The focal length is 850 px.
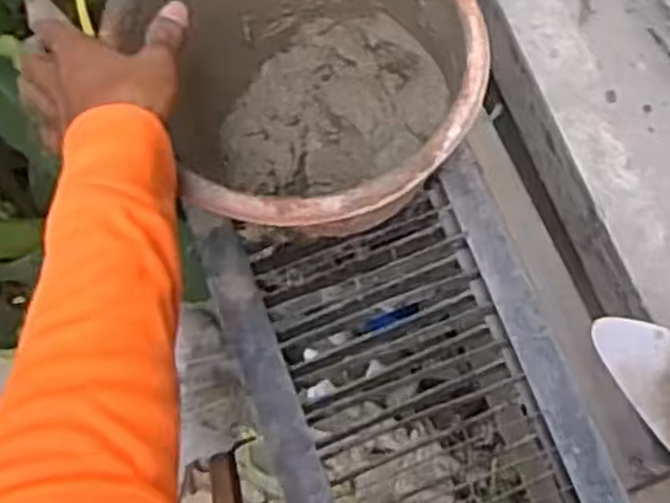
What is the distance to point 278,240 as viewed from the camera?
821mm

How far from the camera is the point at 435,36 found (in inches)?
28.11

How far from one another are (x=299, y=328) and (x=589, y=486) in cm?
29.0

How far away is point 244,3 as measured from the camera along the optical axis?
0.77 meters

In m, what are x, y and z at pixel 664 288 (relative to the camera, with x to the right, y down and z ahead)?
(0.350, 0.039, 0.866)

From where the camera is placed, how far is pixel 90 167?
49.8 centimetres

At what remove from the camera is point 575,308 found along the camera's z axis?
103.7 centimetres

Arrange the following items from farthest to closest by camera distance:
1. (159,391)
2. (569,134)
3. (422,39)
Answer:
(569,134)
(422,39)
(159,391)

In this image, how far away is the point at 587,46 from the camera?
36.80 inches

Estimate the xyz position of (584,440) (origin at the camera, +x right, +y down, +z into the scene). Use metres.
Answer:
(0.212, 0.161, 0.703)

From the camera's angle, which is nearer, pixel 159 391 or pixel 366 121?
pixel 159 391

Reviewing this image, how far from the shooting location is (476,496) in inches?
30.54

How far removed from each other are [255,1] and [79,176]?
33.7cm

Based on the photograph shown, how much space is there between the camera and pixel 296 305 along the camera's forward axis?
2.609 ft

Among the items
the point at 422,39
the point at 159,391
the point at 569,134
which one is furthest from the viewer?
the point at 569,134

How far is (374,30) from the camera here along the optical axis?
765 mm

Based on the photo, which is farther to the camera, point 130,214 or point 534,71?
point 534,71

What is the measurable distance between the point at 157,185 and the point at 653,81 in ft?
2.07

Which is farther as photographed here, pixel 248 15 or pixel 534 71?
pixel 534 71

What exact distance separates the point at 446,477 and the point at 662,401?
252 millimetres

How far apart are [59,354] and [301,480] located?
1.116ft

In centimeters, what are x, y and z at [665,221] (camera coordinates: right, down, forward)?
(35.8, -3.2, 88.2)

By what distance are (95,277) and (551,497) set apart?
487 millimetres
